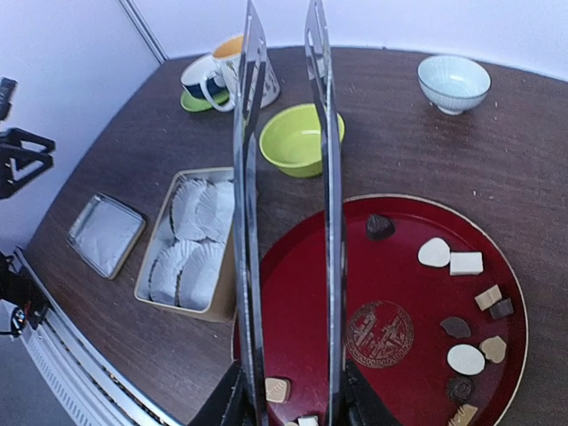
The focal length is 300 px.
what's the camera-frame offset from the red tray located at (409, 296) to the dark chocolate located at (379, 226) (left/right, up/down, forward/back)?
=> left 0.025 metres; up 0.071 metres; forward 0.035 metres
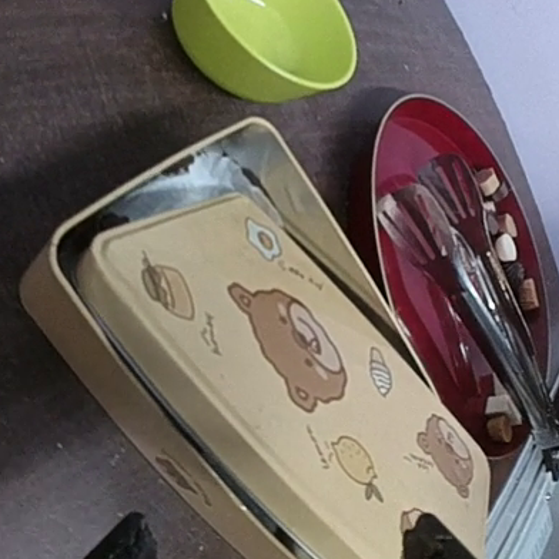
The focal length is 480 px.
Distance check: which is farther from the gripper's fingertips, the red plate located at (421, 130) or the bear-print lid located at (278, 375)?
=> the red plate
